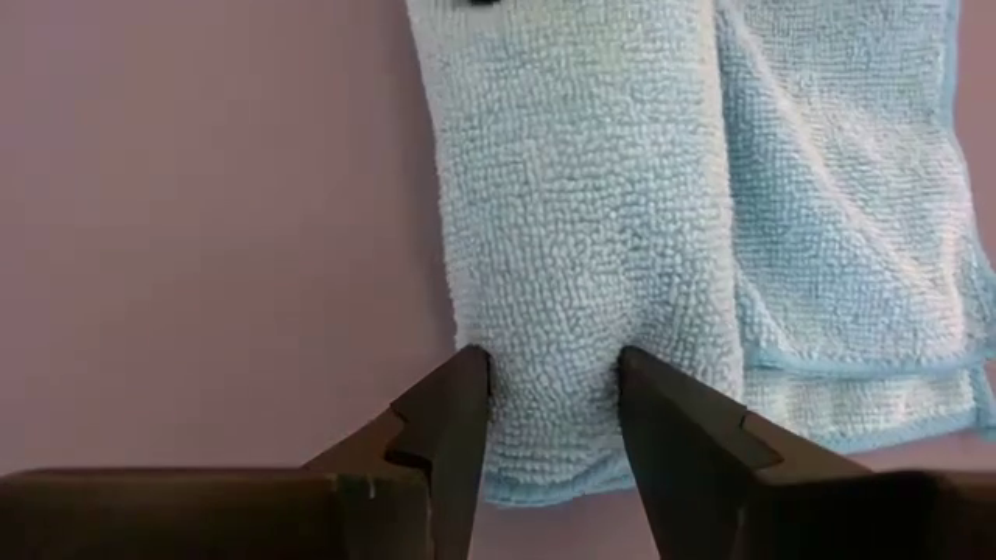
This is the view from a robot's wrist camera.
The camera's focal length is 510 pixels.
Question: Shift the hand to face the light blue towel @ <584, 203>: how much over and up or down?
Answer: Right 0.6cm, up 3.6cm.

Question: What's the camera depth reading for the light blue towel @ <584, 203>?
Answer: 9.8cm.

